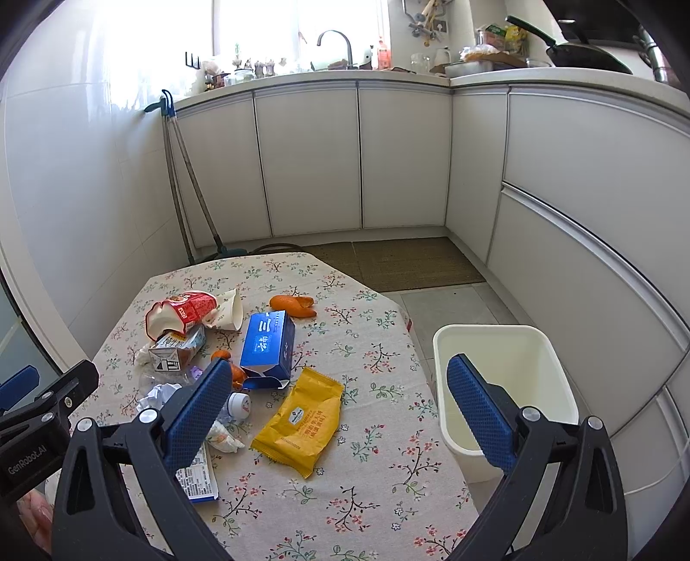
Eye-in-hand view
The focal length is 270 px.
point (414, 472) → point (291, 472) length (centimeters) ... 14
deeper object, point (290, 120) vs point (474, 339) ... point (290, 120)
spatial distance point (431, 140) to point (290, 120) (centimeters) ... 58
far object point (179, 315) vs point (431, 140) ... point (431, 140)
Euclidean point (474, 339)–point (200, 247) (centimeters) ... 120
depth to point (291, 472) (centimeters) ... 24
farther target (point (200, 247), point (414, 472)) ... point (200, 247)
